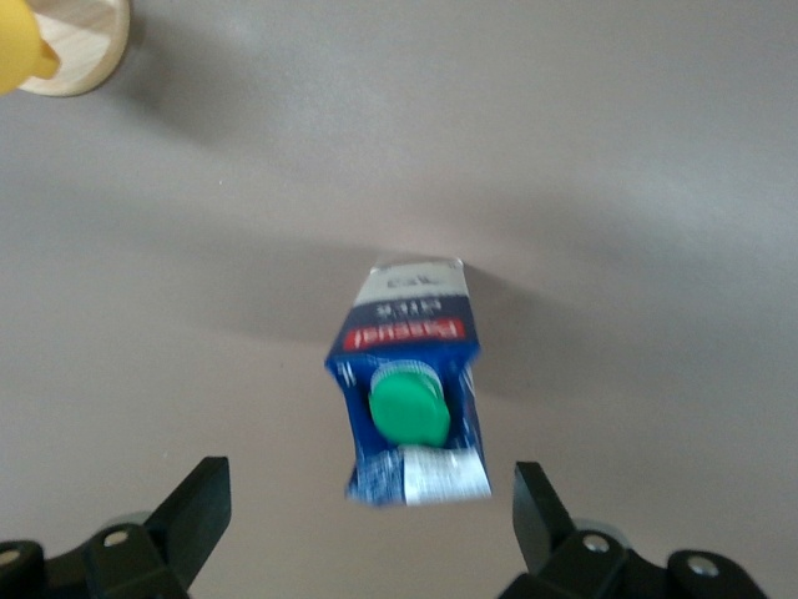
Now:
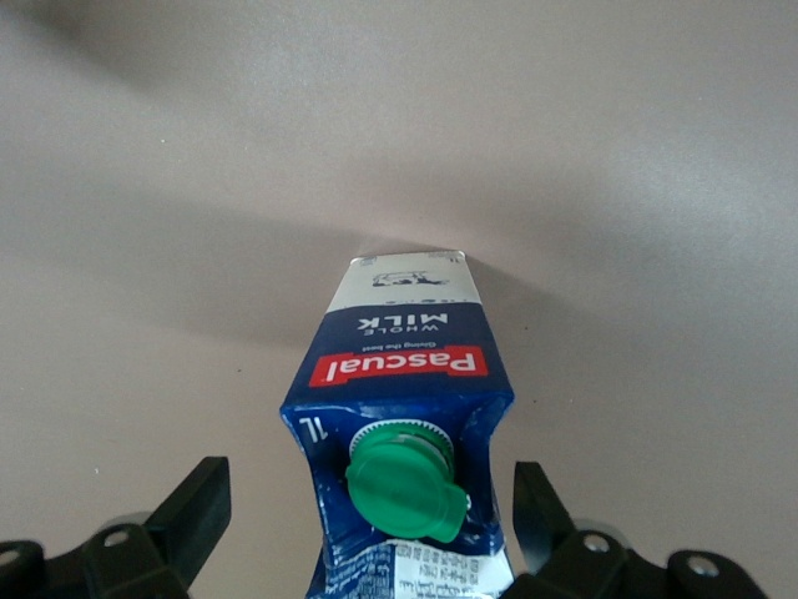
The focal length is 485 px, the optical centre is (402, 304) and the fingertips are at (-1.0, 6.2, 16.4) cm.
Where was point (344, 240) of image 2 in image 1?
[364, 254]
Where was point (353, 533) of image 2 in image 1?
[374, 443]
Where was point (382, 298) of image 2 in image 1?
[394, 295]
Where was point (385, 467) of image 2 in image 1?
[394, 396]
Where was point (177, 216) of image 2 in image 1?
[232, 240]
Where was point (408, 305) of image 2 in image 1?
[413, 298]
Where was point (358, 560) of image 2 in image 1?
[378, 459]
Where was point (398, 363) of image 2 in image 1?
[403, 333]
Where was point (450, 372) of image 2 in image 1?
[440, 338]
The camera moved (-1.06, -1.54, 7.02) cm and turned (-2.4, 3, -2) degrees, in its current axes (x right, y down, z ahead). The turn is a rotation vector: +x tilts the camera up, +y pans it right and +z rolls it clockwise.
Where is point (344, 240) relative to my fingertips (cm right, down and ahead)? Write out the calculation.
Match in image 1: (364, 254)
Lens distortion: small
Corrected for the turn = (364, 254) rotated by (2.4, -3, 2) degrees = (340, 231)
Disparity in y = 231 − 240 = -9 px, too small to triangulate
Depth ≈ 31.7 cm
Right of the camera = (x − centre x) × depth / focal length = (344 − 402) × 31.7 / 485 = -3.8 cm
Down from the camera = (y − centre y) × depth / focal length = (240 − 304) × 31.7 / 485 = -4.2 cm
From the fingertips = (right, down, depth) − fingertips = (-3.8, -4.2, 31.7) − (-1.0, 6.2, 16.4) = (-2.8, -10.4, 15.3) cm
Between the fingers? no
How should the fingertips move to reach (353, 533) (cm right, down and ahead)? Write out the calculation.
Match in image 1: (374, 443)
Lens distortion: small
Corrected for the turn = (374, 443) rotated by (2.4, -3, 2) degrees = (344, 420)
Disparity in y = 420 − 533 = -113 px
Pixels from centre = 420 − 304 = 116 px
Depth = (focal length × move down − pixels from centre × move ahead) / disparity = (485 × (-1.54) − 116 × 7.02) / (-113) = (-746.9 − 814.32) / (-113) = -1561.22 / (-113) = 13.8 cm
Right of the camera = (x − centre x) × depth / focal length = (353 − 402) × 13.8 / 485 = -1.4 cm
Down from the camera = (y − centre y) × depth / focal length = (533 − 304) × 13.8 / 485 = 6.5 cm
From the fingertips = (right, down, depth) − fingertips = (-1.4, 6.5, 13.8) − (-1.0, 6.2, 16.4) = (-0.4, 0.3, -2.6) cm
Between the fingers? maybe
